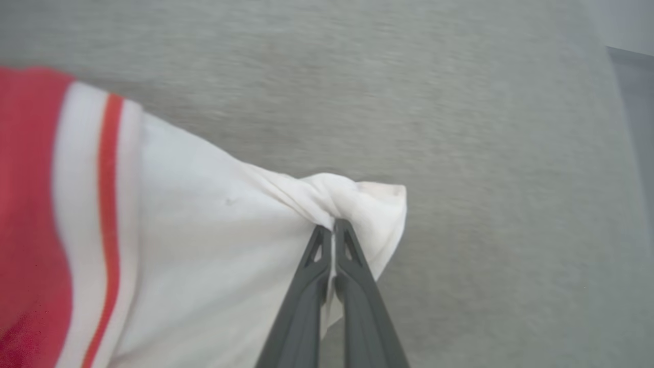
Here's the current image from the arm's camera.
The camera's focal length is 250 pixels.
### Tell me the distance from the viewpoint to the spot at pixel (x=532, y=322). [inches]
5.2 in.

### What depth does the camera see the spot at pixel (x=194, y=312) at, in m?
0.094 m.

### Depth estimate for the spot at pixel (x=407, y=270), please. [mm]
121 mm.

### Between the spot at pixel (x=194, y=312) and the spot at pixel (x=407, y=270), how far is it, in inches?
3.7 in.

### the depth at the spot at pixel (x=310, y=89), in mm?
136 mm.

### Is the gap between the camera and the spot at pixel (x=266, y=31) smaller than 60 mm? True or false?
False.

